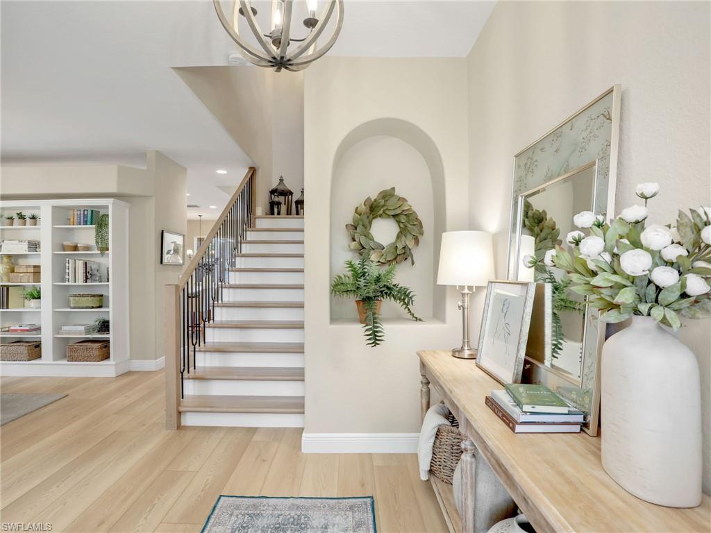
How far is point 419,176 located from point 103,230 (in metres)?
3.91

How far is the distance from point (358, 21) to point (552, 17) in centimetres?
112

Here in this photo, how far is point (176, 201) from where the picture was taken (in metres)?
5.50

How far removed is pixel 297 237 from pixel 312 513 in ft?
12.1

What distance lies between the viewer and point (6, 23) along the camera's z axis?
7.75 ft

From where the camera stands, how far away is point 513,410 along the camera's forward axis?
1228mm

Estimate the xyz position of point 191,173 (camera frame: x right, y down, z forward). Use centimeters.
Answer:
(-252, -142, 612)

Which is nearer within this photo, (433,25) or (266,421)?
(433,25)

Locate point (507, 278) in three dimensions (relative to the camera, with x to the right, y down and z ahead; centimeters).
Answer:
(74, 6, 195)

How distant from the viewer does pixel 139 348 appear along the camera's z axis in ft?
16.3

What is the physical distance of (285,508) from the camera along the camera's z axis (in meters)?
2.09

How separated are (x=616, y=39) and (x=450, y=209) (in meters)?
1.54

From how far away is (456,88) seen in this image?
2738 mm

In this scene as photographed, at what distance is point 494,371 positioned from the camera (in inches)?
69.3

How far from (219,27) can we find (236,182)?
4.49 metres

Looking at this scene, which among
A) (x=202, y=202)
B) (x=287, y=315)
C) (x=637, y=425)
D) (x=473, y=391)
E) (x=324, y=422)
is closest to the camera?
(x=637, y=425)

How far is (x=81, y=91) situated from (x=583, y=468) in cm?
411

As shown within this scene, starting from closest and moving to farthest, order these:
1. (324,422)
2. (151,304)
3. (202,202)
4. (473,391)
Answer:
(473,391), (324,422), (151,304), (202,202)

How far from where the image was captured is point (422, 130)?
274cm

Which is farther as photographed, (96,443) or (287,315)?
(287,315)

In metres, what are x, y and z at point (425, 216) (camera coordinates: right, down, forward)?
(0.55, -0.40, 3.14)

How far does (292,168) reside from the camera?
669cm

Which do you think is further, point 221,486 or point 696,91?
point 221,486
